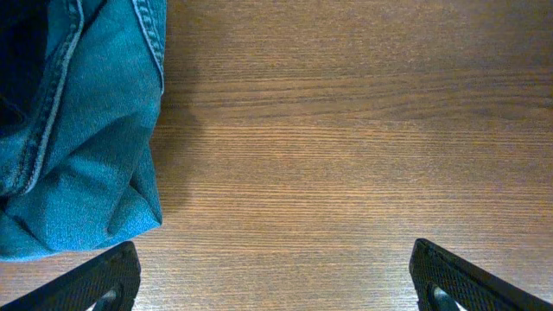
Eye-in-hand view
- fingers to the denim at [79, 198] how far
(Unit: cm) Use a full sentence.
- From the end effector fingertips to the denim at [79, 198] it is 12.6 centimeters.
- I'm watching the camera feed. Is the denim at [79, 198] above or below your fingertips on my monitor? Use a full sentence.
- In the picture, the denim at [79, 198] is above the fingertips.
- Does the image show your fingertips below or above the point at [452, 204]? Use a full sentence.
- The fingertips appear below the point at [452, 204] in the image.
